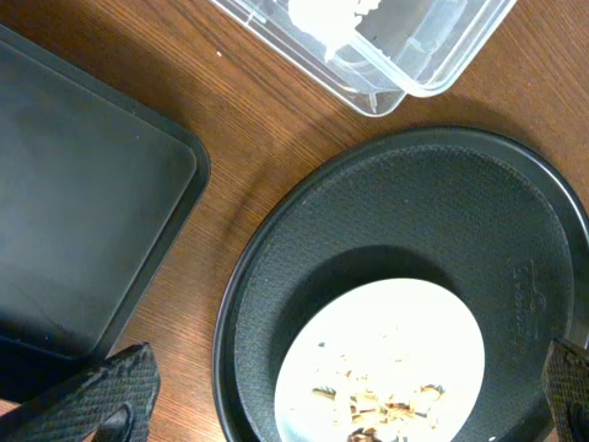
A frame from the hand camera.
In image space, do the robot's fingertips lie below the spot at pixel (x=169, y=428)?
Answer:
no
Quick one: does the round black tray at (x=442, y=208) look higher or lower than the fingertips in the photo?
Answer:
higher
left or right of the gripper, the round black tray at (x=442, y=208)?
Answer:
right
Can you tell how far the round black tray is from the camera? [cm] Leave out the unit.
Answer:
33.8
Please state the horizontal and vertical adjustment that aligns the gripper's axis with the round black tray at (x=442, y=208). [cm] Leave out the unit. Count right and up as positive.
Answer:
[7.5, -6.6]
